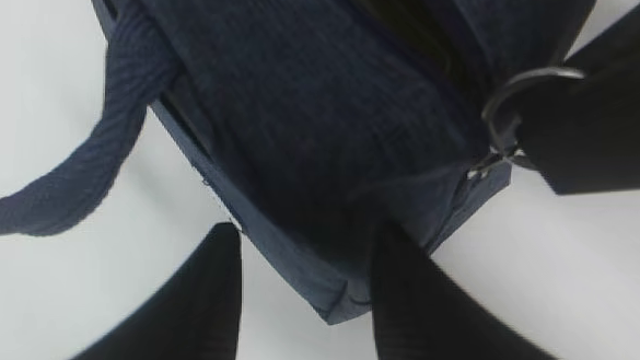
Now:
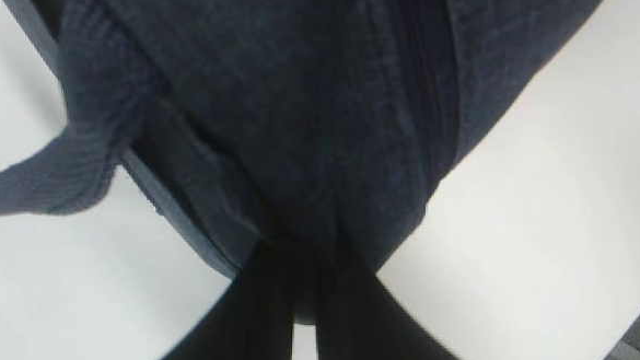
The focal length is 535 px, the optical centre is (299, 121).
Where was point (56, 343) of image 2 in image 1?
out of view
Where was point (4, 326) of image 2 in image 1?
out of view
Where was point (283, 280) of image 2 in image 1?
on the gripper
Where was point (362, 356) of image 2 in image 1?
on the gripper
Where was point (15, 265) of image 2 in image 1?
out of view
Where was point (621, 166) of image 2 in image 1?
out of view
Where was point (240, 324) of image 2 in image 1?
on the gripper
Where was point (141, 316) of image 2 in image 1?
out of view
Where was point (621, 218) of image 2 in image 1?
out of view
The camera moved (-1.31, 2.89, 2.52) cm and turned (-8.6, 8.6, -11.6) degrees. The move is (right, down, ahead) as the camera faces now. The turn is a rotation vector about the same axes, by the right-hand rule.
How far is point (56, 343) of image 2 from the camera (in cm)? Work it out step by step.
In image 1: out of view, so can't triangulate
Estimated depth ≈ 21.3 cm
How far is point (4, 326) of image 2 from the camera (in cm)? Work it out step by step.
In image 1: out of view, so can't triangulate
Estimated depth ≈ 21.2 cm
